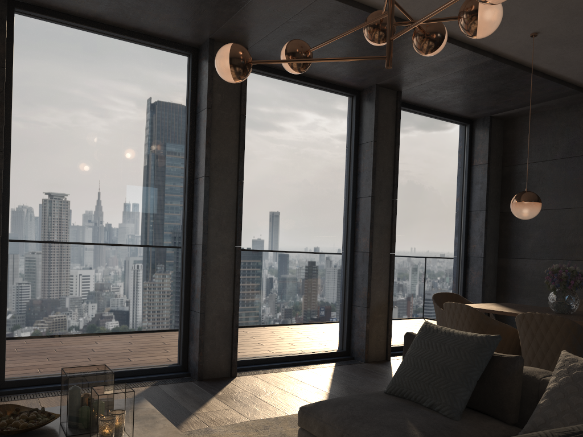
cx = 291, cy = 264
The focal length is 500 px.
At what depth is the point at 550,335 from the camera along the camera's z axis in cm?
315

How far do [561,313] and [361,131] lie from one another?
284 centimetres

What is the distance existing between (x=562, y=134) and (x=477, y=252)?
170cm

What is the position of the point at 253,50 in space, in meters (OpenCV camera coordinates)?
(-0.35, -1.97, 4.63)

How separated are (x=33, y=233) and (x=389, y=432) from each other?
317 cm

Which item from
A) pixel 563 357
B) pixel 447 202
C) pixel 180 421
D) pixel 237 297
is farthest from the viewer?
pixel 447 202

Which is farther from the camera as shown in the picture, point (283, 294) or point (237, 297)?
point (283, 294)

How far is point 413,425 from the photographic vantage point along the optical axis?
2.33 metres

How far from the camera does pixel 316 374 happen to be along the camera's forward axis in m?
4.84

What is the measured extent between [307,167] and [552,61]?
2.52 metres

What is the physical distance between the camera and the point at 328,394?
13.7 ft

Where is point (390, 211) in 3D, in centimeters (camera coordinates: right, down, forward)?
(111, -59, 561)

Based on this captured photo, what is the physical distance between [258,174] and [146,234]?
129cm

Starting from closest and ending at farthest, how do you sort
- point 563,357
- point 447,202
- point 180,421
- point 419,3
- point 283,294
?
point 563,357 < point 180,421 < point 419,3 < point 283,294 < point 447,202

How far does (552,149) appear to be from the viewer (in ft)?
19.8

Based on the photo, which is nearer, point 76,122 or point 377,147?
point 76,122

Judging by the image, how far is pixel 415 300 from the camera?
6242mm

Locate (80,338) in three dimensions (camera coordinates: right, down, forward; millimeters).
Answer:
(-1758, 619, 4190)

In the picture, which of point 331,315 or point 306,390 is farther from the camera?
point 331,315

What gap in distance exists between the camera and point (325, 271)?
5.50 m

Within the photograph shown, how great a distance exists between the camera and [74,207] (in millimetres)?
4130

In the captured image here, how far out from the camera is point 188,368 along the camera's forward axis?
182 inches

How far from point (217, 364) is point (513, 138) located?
4.75 metres
